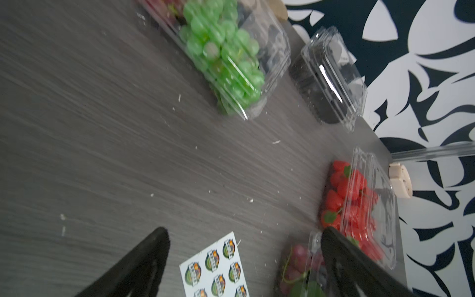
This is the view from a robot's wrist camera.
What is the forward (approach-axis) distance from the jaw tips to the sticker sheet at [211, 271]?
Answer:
5.0 cm
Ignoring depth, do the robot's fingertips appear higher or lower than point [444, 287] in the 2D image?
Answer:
Higher
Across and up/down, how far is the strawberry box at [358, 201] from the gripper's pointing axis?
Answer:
23.3 cm to the right, then 16.0 cm down
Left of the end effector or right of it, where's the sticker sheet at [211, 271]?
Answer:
Left
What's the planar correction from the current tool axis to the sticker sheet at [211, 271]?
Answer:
3.6 cm to the left, then 13.0 cm down
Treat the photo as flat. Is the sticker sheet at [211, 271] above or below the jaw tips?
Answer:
Below
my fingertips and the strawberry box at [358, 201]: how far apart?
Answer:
33.7 cm
